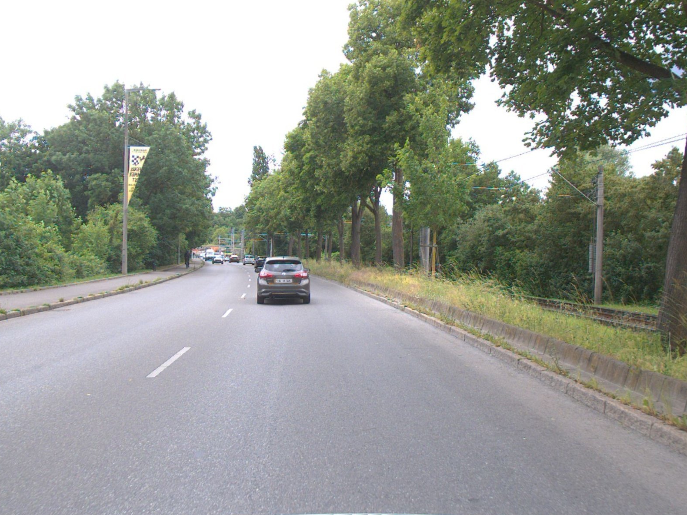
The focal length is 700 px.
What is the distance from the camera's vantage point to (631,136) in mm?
11697

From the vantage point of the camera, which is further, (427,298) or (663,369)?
(427,298)

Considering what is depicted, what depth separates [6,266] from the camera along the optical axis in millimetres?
24453

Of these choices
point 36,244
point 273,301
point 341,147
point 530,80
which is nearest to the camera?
point 530,80

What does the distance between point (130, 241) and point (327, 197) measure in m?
15.0

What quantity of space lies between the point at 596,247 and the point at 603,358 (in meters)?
33.4

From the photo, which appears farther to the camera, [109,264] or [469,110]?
[109,264]

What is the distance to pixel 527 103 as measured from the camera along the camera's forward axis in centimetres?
1576

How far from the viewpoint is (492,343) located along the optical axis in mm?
11499

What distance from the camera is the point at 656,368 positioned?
7.40m

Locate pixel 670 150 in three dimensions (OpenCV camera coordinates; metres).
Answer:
(17.62, -5.51, 38.02)

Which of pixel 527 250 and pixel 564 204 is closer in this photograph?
pixel 564 204

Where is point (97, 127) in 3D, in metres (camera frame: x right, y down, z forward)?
(-21.80, -10.91, 61.78)

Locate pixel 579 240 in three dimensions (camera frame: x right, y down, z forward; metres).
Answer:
(15.07, -1.04, 45.04)

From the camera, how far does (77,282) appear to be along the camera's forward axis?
3121cm

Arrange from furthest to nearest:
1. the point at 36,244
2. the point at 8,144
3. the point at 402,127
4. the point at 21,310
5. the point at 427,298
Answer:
the point at 8,144 → the point at 402,127 → the point at 36,244 → the point at 427,298 → the point at 21,310

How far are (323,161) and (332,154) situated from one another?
5.12 feet

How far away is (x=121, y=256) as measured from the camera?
45.8 m

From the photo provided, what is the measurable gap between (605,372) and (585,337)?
7.85 feet

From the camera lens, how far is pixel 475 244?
205ft

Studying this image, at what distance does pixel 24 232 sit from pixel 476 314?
18.7m

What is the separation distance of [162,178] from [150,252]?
621 cm

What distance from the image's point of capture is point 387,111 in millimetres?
35033
